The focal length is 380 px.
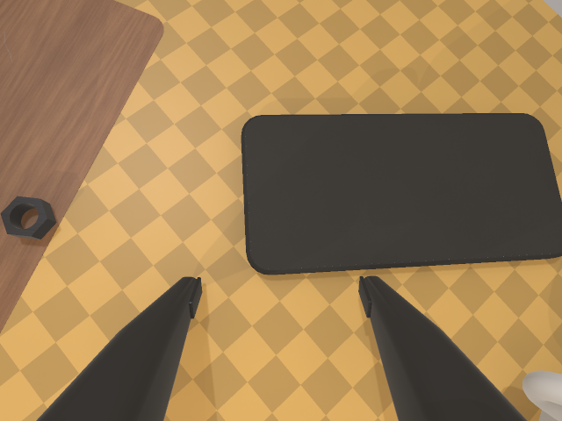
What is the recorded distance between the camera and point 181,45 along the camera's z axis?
19.1 cm

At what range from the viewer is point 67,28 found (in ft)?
0.61

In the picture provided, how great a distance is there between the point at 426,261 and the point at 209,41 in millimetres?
152

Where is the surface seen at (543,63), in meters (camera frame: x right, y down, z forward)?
(0.148, -0.083, 0.213)

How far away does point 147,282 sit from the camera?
0.532ft

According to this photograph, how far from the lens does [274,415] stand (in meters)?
0.16

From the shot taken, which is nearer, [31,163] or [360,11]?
[31,163]

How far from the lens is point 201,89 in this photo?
0.19m

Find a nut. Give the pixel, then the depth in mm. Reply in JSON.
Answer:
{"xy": [17, 215], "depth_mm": 159}

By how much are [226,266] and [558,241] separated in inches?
6.15

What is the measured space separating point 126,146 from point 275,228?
0.08 m

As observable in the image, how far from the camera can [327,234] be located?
0.549 ft

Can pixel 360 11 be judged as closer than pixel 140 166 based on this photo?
No

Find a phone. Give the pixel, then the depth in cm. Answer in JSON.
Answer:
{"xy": [397, 191], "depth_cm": 17.6}

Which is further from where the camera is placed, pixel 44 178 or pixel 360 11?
pixel 360 11

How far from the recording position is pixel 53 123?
17.4 cm

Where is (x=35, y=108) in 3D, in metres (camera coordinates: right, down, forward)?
(-0.114, -0.047, 0.175)

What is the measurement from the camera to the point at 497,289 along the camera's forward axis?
179 mm

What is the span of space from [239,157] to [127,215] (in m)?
0.06
